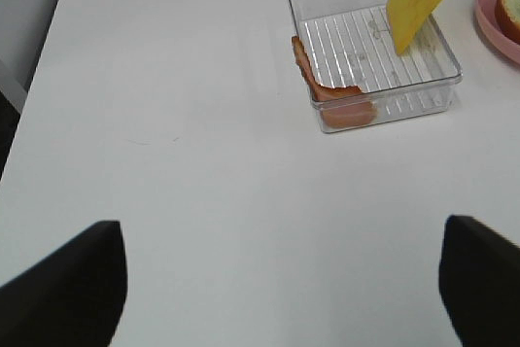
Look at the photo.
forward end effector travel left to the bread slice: 37.6 centimeters.
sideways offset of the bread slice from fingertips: 23.5 centimeters right.
